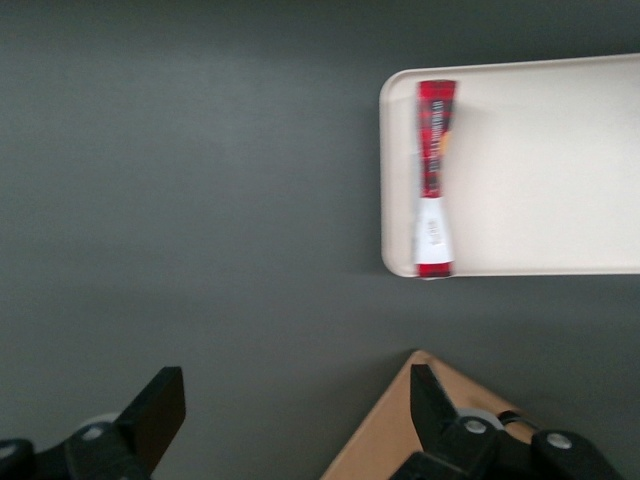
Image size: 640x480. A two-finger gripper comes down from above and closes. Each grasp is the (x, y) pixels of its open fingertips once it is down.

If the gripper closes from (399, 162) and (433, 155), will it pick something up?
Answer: No

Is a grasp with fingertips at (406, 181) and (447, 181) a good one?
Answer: Yes

